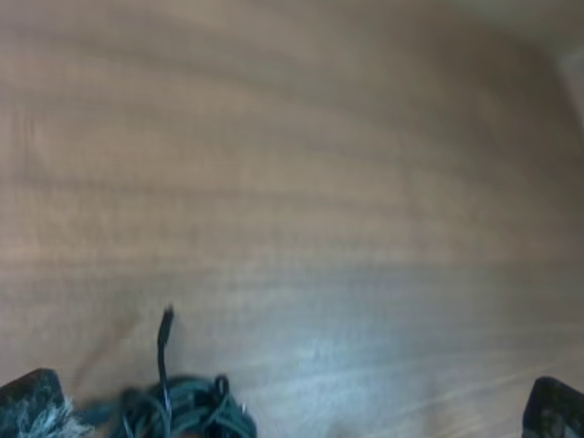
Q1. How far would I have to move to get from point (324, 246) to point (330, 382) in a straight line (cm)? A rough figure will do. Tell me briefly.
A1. roughly 10 centimetres

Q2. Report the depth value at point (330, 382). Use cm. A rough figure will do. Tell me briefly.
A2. Estimated at 34 centimetres.

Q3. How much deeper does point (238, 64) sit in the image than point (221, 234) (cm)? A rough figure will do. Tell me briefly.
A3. 7 centimetres, approximately.

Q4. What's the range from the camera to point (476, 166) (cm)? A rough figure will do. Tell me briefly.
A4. Somewhere near 58 centimetres.

